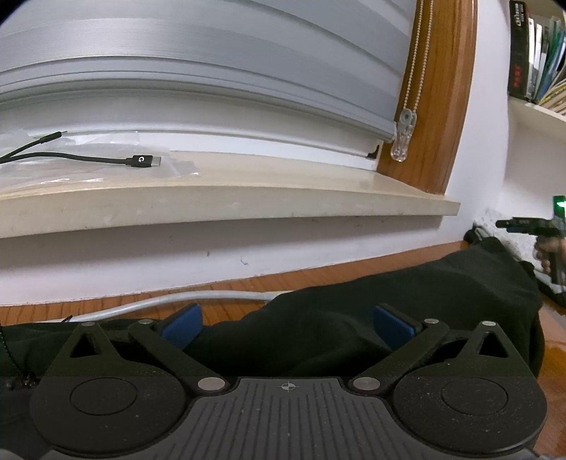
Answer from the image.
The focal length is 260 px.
Q: For this image, determine the depth of the spot at (438, 139).
A: 13.6 inches
Q: Out of the spot at (335, 158) and the spot at (75, 302), which one is the farther away?
A: the spot at (335, 158)
Q: Check: the spot at (230, 242) nearer than 4 inches to camera? (yes/no)
A: no
Q: Nearer to camera: the spot at (360, 43), or the spot at (209, 227)?
A: the spot at (209, 227)
Q: So how far away from us is the spot at (219, 265) in this picture?
A: 9.8 inches
